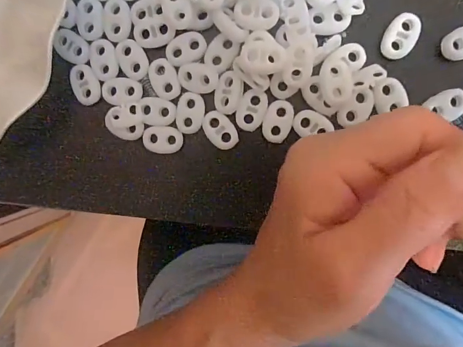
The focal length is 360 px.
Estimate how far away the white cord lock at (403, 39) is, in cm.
18.0
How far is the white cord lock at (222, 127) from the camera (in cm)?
19.6
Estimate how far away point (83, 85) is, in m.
0.200
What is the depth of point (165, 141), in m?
0.200
